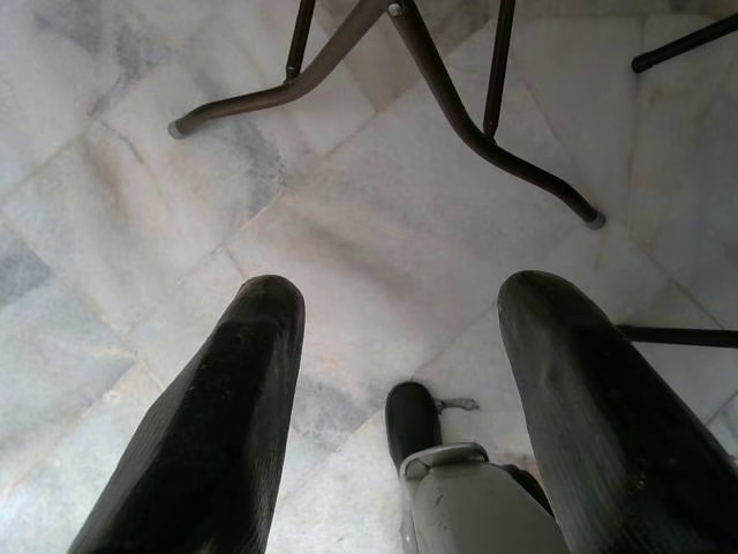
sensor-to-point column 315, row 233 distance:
68.8 cm
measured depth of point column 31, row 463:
64.5 cm
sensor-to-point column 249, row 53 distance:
73.3 cm
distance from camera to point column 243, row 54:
73.3 cm
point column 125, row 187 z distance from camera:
70.1 cm
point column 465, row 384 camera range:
65.7 cm
